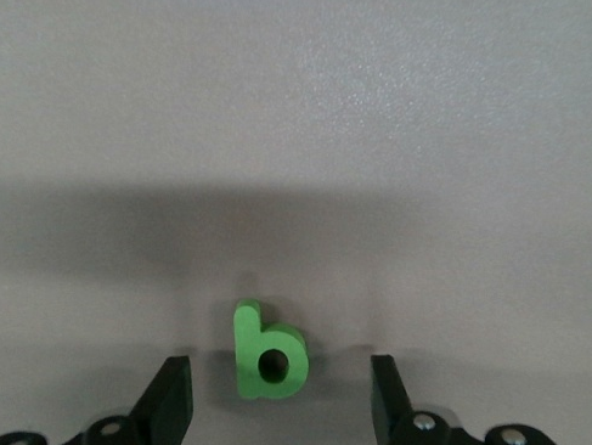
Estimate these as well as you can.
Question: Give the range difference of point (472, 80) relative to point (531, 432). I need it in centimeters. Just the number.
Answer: 4.5

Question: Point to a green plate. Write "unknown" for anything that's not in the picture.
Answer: unknown

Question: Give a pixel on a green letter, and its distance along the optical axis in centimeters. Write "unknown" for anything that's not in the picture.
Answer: (270, 351), 16.2 centimeters

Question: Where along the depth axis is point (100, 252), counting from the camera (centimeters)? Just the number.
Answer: 16.0

